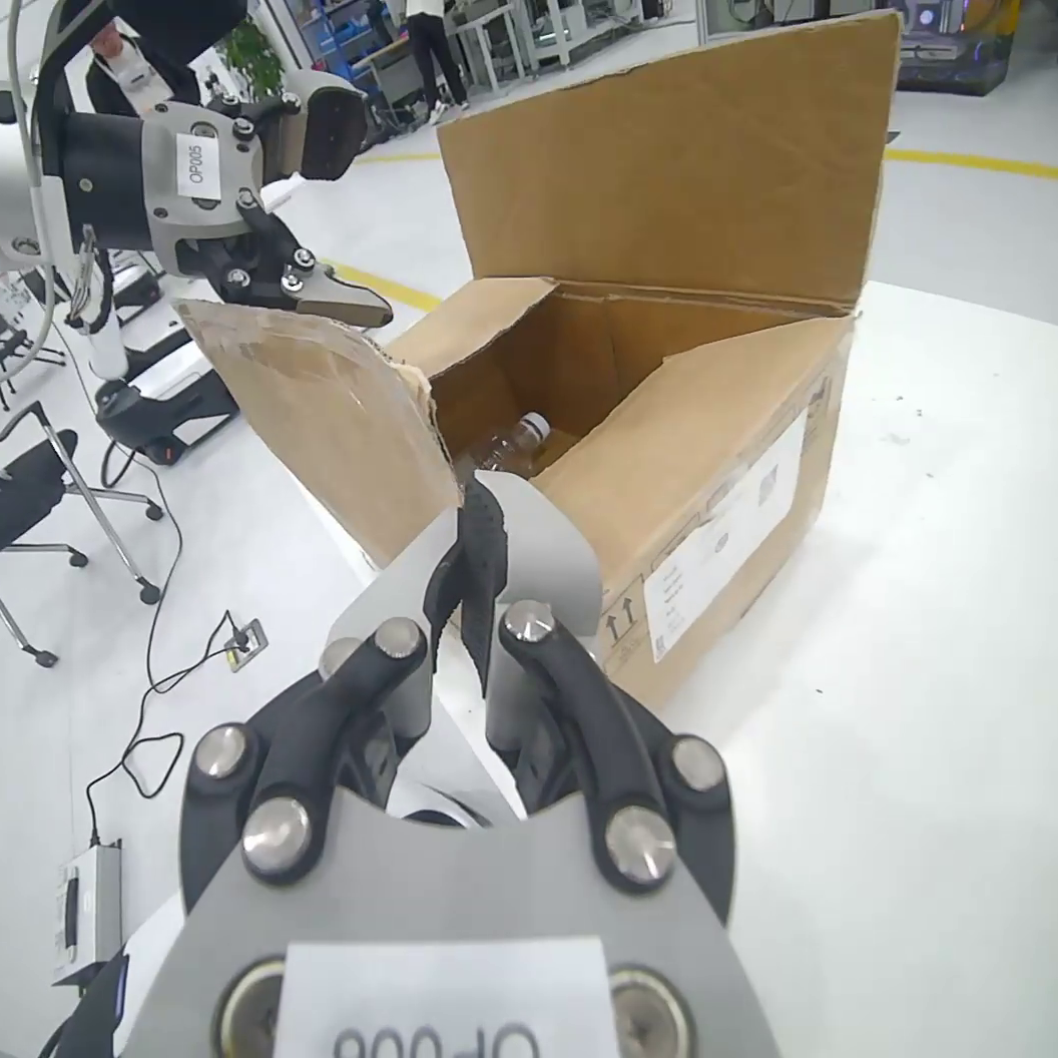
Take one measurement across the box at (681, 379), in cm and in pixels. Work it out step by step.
Real size: about 34.6 cm
Edges: (499, 108), (794, 546)
Apparent size = sqrt((794 - 499)^2 + (546 - 108)^2) = 528 px
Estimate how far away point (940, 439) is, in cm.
34.3
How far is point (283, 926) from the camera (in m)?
0.049
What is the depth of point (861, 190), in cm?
19.4
